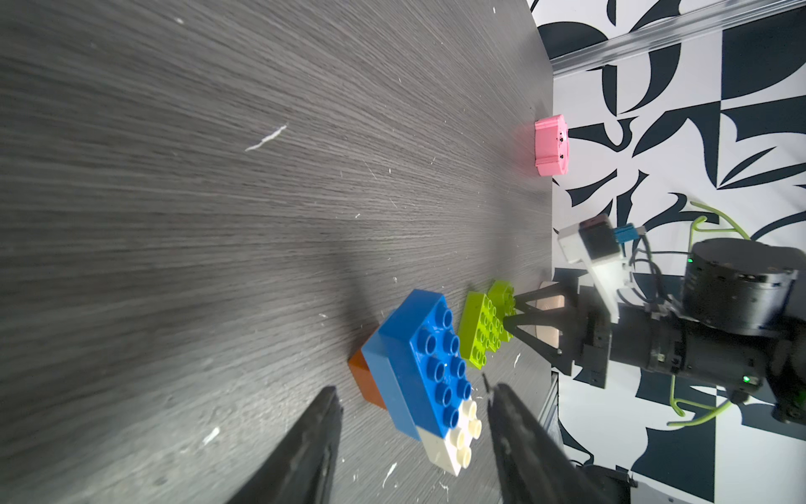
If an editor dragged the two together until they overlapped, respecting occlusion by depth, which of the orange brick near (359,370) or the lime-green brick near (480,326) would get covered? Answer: The lime-green brick.
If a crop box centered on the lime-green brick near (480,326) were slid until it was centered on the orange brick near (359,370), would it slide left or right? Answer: Left.
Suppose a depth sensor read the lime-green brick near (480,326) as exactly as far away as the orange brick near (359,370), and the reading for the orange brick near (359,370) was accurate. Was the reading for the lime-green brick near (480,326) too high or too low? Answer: Too low.
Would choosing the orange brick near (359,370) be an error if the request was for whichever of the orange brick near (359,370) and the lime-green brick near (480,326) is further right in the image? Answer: Yes.
